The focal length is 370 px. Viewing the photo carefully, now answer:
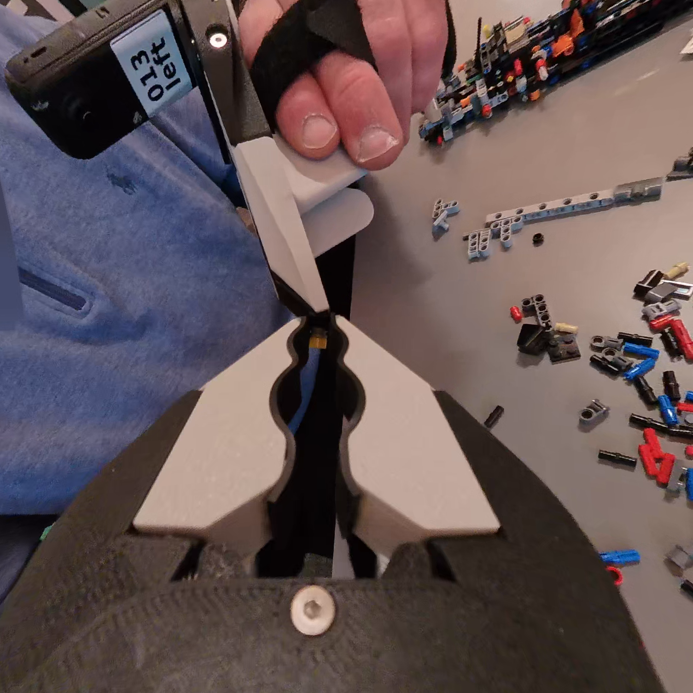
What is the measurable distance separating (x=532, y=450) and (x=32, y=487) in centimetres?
35.6

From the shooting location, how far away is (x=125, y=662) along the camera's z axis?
0.04 meters

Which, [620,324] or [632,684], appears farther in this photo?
[620,324]

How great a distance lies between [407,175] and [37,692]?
1.513 feet

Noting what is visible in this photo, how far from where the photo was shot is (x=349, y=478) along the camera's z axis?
72mm

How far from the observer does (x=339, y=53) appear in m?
0.14

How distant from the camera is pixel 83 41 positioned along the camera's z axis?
0.16 meters

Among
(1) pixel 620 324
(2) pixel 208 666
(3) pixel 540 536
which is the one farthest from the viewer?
(1) pixel 620 324

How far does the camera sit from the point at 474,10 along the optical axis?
0.50 meters

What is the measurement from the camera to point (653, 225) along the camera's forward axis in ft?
0.86

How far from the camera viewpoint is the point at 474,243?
328 millimetres

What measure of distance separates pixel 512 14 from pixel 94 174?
1.616 ft

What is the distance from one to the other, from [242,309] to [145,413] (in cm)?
14.7

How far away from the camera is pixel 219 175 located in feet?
1.37

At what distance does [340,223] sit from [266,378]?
4.37 inches

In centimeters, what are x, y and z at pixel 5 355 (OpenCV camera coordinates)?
(-25.9, 0.8, 25.9)

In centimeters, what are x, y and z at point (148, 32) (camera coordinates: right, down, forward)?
(-9.3, -14.5, 16.8)

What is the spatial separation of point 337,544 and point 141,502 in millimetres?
243

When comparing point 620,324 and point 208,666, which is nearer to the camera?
point 208,666

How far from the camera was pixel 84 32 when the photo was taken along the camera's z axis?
0.16 metres

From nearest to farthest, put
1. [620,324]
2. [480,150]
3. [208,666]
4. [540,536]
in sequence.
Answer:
[208,666], [540,536], [620,324], [480,150]

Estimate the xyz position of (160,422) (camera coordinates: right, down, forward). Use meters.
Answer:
(-0.043, 0.017, 0.080)

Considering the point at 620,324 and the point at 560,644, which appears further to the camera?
the point at 620,324
